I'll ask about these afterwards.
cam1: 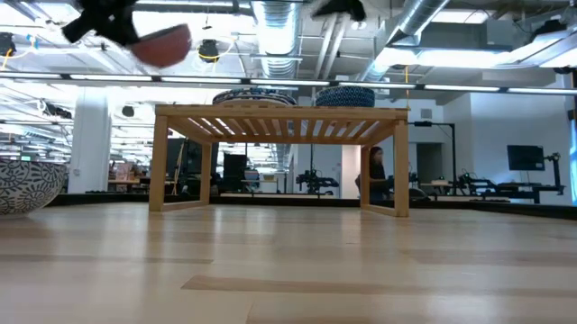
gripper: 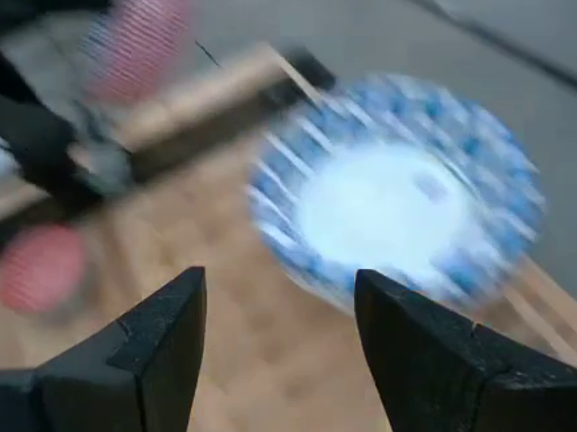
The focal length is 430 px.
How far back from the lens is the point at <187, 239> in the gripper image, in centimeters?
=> Approx. 59.1 cm
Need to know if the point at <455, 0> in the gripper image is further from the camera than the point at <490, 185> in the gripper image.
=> Yes
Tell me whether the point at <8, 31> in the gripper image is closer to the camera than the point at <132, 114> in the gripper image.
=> Yes
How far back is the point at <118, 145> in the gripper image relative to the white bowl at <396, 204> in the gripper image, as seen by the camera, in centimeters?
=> Approx. 35.3 cm
